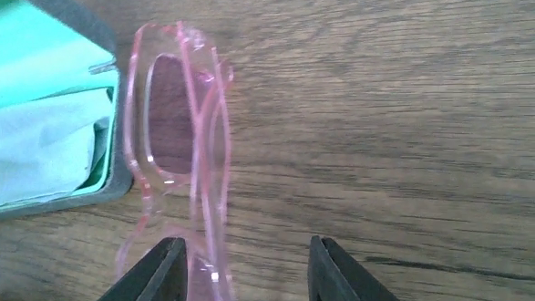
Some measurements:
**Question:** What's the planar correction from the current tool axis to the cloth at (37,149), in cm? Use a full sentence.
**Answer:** In the tool frame, pointing the fingers straight at the cloth at (37,149) calls for a shift of 11.9 centimeters to the left and 2.3 centimeters down.

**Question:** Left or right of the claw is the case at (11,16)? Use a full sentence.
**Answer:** With the gripper as reference, the case at (11,16) sits to the left.

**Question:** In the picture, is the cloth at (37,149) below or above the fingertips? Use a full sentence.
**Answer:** In the picture, the cloth at (37,149) is above the fingertips.

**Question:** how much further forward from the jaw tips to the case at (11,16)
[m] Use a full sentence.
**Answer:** Along the gripper's pointing direction, the case at (11,16) lies ahead of the fingertips by 0.074 meters.

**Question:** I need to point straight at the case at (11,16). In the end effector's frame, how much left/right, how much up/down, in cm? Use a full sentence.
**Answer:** Aligning the claw with the case at (11,16) in gripper coordinates takes 9.5 centimeters to the left and 5.3 centimeters up.

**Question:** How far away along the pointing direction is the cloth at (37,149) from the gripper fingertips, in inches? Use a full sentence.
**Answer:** Ignoring sideways offset, the cloth at (37,149) is ahead of the fingertips along the gripper's axis by 4.1 inches.

